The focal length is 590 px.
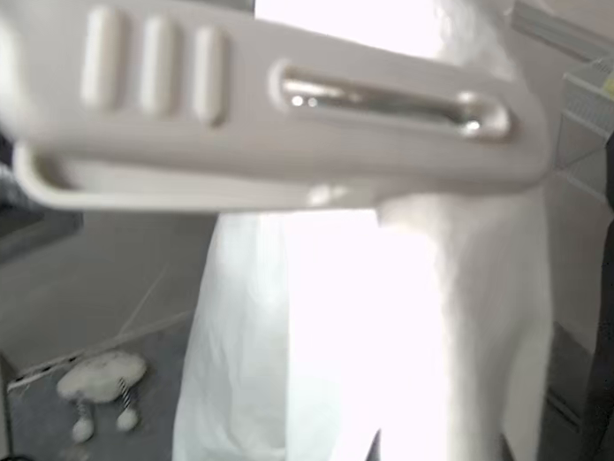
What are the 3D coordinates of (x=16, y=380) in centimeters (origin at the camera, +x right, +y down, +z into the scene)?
(-34.9, 16.2, 91.1)

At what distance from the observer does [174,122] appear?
0.064 meters

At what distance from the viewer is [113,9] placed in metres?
0.064

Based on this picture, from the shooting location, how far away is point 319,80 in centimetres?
6.9

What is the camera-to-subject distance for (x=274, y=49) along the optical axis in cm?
6.7

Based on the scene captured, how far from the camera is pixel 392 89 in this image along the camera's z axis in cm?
7.0

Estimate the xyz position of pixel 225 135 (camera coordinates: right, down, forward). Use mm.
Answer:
(-8, -10, 66)

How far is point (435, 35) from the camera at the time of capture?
0.076 metres

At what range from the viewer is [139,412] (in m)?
0.845

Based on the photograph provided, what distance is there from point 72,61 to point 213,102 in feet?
0.043

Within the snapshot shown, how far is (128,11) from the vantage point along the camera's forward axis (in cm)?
6.4

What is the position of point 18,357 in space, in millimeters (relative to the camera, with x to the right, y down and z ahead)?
(-370, 145, 966)

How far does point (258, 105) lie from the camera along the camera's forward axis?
6.7 centimetres
